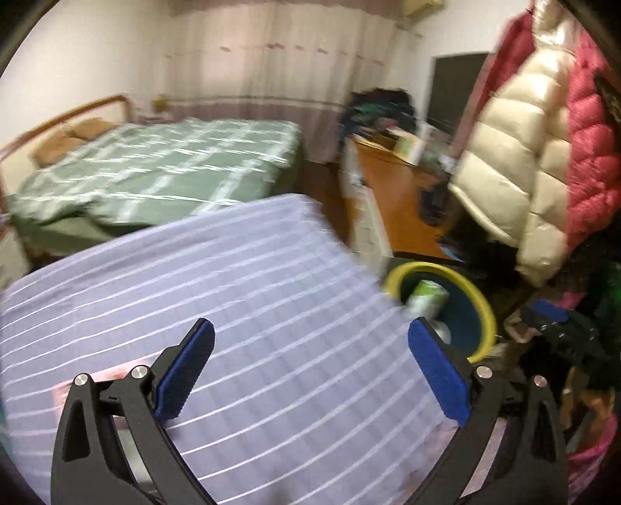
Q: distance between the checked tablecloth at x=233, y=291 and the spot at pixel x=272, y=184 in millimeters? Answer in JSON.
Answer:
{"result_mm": 826}
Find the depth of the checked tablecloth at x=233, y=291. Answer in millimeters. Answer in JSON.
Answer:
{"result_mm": 290}
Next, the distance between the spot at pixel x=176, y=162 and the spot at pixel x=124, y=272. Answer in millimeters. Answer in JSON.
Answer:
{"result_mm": 1001}
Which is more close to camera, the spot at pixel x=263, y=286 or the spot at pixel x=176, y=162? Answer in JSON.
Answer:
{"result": "spot at pixel x=263, y=286"}
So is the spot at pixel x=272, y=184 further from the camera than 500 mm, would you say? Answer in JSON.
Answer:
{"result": true}
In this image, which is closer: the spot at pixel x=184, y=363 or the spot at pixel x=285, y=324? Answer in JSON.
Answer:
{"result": "spot at pixel x=184, y=363"}
